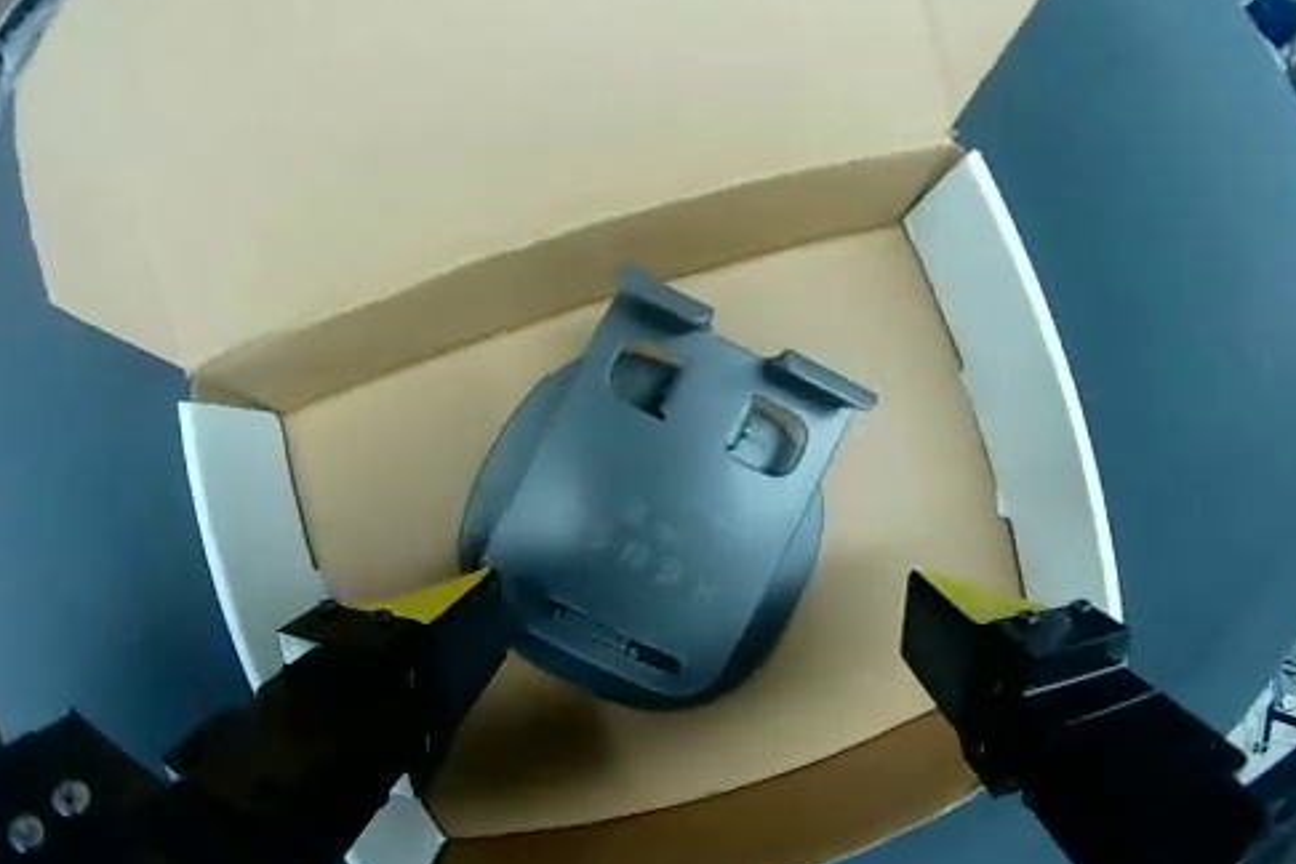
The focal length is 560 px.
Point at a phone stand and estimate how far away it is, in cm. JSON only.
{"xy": [654, 542], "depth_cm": 12.7}
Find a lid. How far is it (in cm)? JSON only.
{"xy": [494, 25], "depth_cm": 8.6}
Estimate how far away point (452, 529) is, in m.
0.135
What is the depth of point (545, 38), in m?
0.090
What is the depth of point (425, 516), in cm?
13.5
